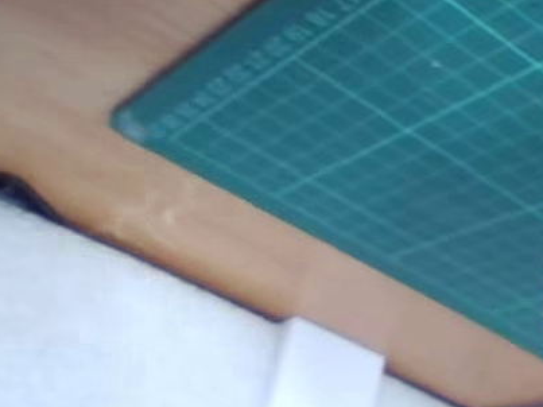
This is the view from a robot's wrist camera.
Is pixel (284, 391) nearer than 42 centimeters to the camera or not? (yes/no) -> No
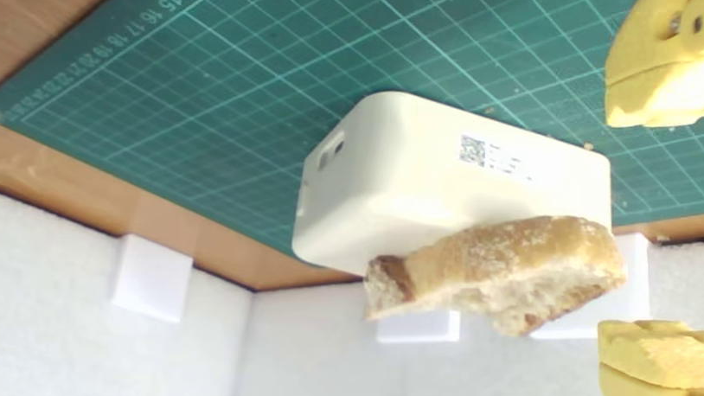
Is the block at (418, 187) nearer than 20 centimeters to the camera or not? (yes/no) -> No
